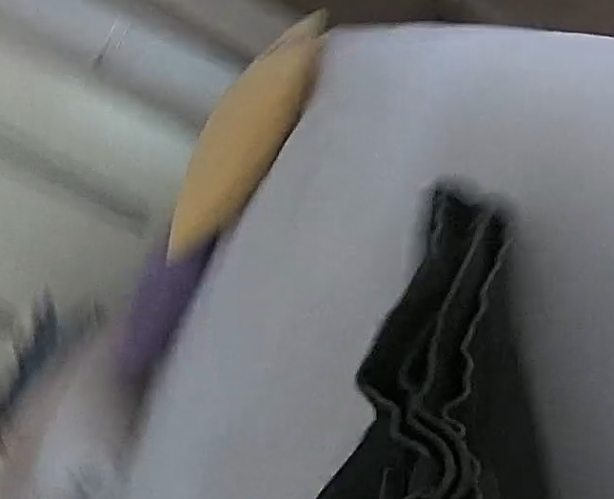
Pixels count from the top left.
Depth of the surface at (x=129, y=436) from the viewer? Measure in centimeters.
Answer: 118.5 cm.
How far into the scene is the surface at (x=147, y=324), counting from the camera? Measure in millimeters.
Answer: 1214 mm.
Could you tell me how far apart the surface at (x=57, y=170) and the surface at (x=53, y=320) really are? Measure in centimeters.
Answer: 133.8 cm.
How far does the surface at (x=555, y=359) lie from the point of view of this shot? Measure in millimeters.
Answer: 184 mm.
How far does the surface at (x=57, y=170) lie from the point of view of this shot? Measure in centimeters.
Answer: 258.4 cm.
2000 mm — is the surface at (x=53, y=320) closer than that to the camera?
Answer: Yes.
